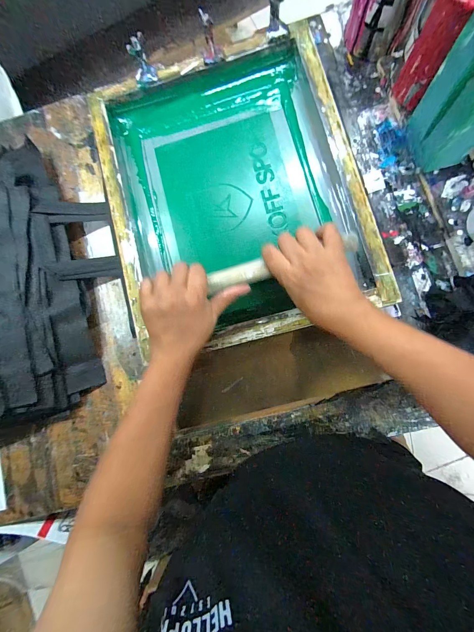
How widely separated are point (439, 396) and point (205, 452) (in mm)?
334

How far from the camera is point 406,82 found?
43.6 cm

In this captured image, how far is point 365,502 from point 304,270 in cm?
31.8

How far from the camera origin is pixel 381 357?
1.051 feet

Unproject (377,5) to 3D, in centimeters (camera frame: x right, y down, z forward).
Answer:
(21.2, -47.0, 42.1)

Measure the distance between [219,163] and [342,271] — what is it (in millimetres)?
323

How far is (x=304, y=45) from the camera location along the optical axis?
0.465 metres

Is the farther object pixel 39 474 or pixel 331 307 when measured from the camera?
pixel 39 474

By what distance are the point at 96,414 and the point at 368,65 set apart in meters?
0.773

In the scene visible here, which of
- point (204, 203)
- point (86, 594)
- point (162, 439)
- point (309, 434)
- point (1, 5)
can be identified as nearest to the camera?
point (86, 594)

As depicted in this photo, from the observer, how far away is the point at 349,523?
0.366 m

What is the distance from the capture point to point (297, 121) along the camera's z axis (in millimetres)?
494

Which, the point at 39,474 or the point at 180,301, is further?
the point at 39,474

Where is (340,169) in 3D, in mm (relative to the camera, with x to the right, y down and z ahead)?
(164, -232, 441)

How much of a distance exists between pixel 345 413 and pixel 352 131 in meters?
0.475

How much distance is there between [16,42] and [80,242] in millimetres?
770

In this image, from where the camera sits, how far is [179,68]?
0.491m

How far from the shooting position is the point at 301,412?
440 millimetres

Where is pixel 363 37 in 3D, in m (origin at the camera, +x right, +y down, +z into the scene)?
(0.212, -0.465, 0.465)

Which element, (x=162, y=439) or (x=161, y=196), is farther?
(x=161, y=196)

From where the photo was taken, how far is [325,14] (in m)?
0.514

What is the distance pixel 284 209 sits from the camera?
0.483 metres

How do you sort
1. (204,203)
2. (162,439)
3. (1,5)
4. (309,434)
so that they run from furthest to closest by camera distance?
(1,5) → (204,203) → (309,434) → (162,439)
